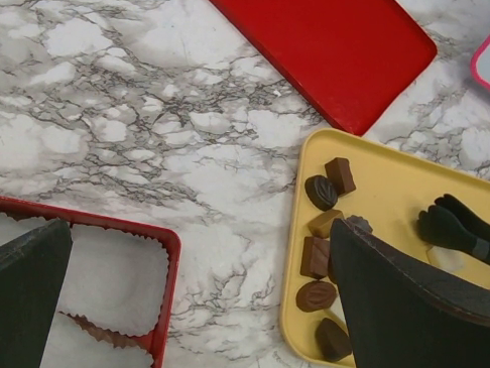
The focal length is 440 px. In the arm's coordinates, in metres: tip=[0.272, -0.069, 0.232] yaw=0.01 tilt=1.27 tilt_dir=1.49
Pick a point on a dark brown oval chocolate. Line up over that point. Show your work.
Dark brown oval chocolate: pixel (333, 339)
Spot straight below the gripper: (130, 298)
Gap right in the picture ~ 0.165 m
Gap up in the picture ~ -0.030 m
Picture right, in the arm's axes = (cos(yaw), sin(yaw)) = (cos(0.01), sin(0.01)) = (1.000, 0.010)
Picture up, in the arm's axes = (-sin(yaw), cos(yaw)) = (-0.010, 1.000)
Move = gap right * picture right + gap up * picture up = 0.165 * (1.000, 0.010) + (-0.030) * (-0.010, 1.000) = (0.165, -0.028) m
New position = tip + move = (0.272, -0.069) + (0.165, -0.028) = (0.437, -0.097) m
Distance to move = sqrt(0.165**2 + (-0.028)**2) = 0.167 m
Already lined up (within 0.02 m)? 0.167 >= 0.02, so no
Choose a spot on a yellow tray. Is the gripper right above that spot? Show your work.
Yellow tray: pixel (401, 180)
Spot straight below the gripper: (130, 298)
Gap right in the picture ~ 0.271 m
Gap up in the picture ~ 0.127 m
Picture right, in the arm's axes = (cos(yaw), sin(yaw)) = (cos(0.01), sin(0.01)) = (1.000, 0.010)
Picture up, in the arm's axes = (-sin(yaw), cos(yaw)) = (-0.010, 1.000)
Move = gap right * picture right + gap up * picture up = 0.271 * (1.000, 0.010) + 0.127 * (-0.010, 1.000) = (0.270, 0.130) m
New position = tip + move = (0.272, -0.069) + (0.270, 0.130) = (0.542, 0.061) m
Distance to move = sqrt(0.270**2 + 0.130**2) = 0.300 m
Lined up (within 0.02 m)? 0.300 >= 0.02, so no
